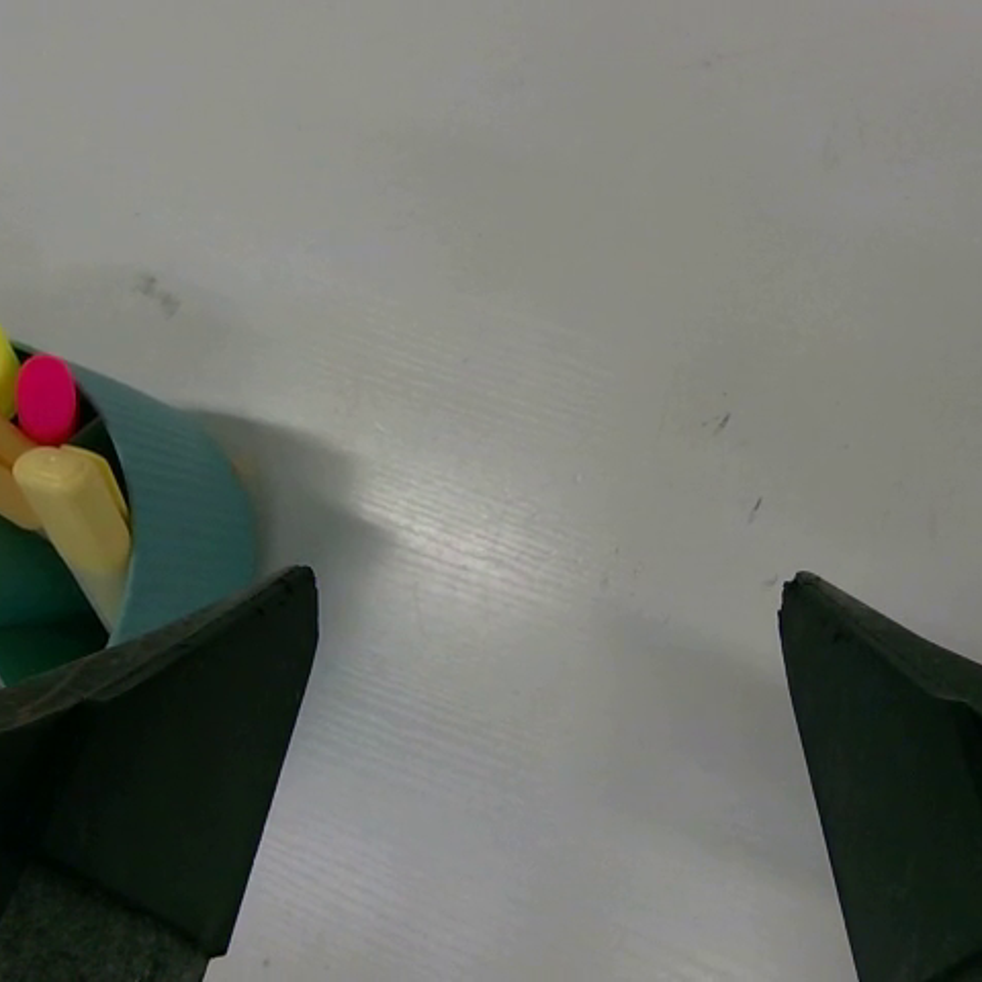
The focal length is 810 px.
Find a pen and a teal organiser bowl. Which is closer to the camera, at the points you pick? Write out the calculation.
Pen: at (70, 485), depth ≈ 22.4 cm
Teal organiser bowl: at (193, 512), depth ≈ 28.4 cm
Comparison: 22.4 < 28.4
Closer: pen
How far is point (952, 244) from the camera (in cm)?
32.0
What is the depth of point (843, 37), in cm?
33.8
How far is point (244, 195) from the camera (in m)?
0.367
